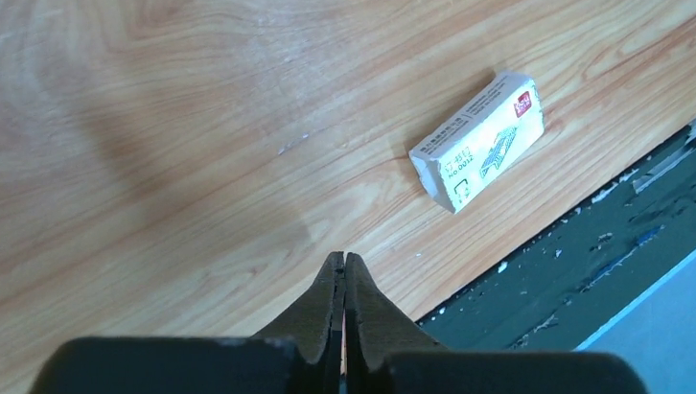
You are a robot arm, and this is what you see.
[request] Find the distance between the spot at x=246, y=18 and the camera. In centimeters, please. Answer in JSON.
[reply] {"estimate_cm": 12.9}
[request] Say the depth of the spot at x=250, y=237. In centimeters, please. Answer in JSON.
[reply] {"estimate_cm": 15.5}
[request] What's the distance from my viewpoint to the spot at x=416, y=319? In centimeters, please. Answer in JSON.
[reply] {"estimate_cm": 21.6}
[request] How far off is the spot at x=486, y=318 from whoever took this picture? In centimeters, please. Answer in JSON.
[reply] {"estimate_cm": 23.6}
